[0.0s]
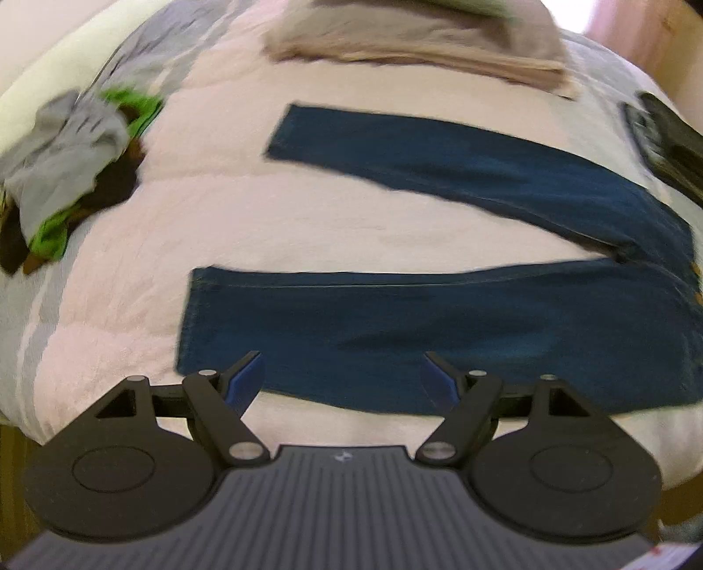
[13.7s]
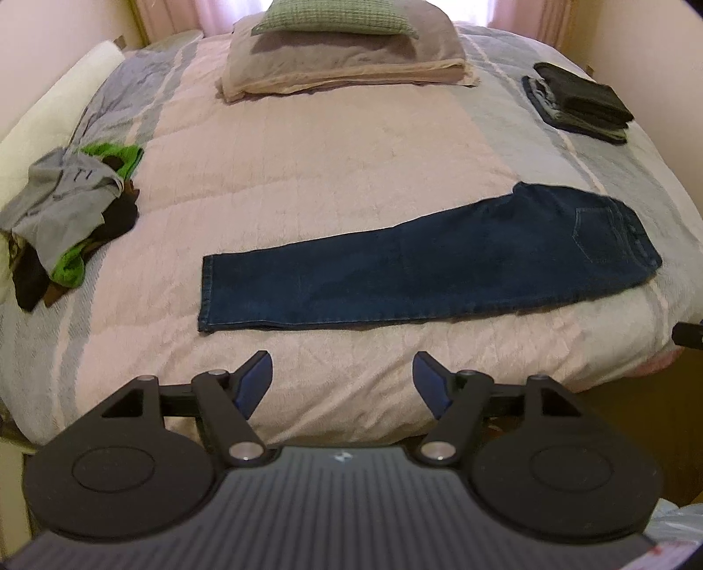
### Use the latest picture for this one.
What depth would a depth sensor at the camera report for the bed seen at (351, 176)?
The estimated depth of the bed seen at (351, 176) from the camera is 621 millimeters.

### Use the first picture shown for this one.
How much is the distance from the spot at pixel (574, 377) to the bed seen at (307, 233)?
A straight line from the spot at pixel (574, 377) to the bed seen at (307, 233) would be 377 millimeters long.

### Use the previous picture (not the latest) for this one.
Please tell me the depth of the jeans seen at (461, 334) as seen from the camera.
Relative to the camera, the jeans seen at (461, 334) sits at a depth of 339 millimeters.

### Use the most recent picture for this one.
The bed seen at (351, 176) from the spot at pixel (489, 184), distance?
The real-world distance between the bed seen at (351, 176) and the spot at pixel (489, 184) is approximately 282 millimeters.

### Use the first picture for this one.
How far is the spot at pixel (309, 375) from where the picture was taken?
The depth of the spot at pixel (309, 375) is 324 millimeters.

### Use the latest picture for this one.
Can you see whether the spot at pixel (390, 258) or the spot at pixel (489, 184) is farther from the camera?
Between the spot at pixel (390, 258) and the spot at pixel (489, 184), the one lying at greater depth is the spot at pixel (489, 184).

